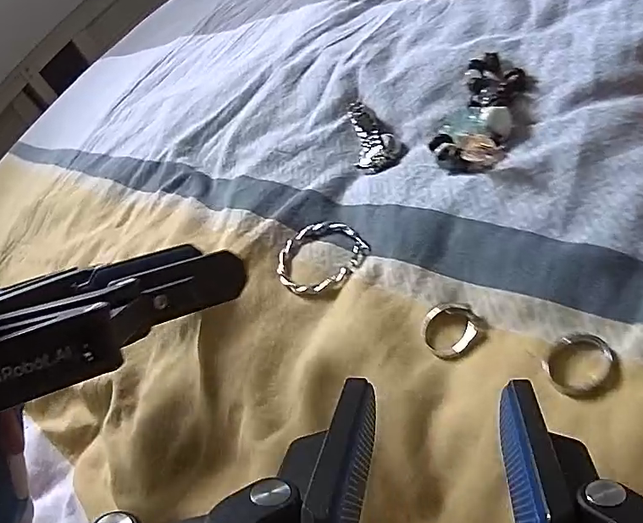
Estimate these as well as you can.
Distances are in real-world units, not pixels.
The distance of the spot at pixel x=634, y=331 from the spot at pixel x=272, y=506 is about 5 inches.
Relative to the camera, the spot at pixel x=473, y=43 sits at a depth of 11 inches.
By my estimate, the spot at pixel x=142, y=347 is 10 inches from the camera.
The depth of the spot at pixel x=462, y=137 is 9 inches.
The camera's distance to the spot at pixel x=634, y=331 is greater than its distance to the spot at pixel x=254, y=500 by 2 inches.
